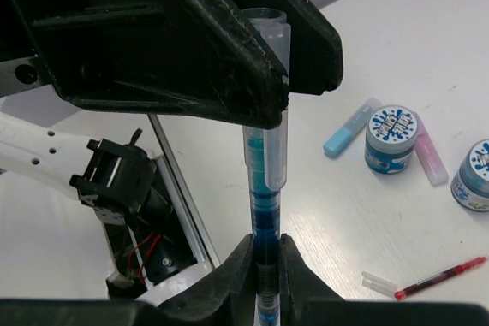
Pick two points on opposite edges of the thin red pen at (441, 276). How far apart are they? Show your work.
Actual size ≈ 12.0 cm
Opposite edges: (394, 297), (488, 256)
Apparent size = √((488 - 394)² + (297 - 256)²) = 103 px
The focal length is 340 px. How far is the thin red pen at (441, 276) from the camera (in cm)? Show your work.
Depth = focal length · actual size / apparent size = 340 · 12.0 / 103 = 39.6 cm
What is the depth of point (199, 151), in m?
0.546
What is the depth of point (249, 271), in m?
0.100
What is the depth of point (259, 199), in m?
0.104
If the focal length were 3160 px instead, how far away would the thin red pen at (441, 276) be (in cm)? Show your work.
Depth = focal length · actual size / apparent size = 3160 · 12.0 / 103 = 368.2 cm
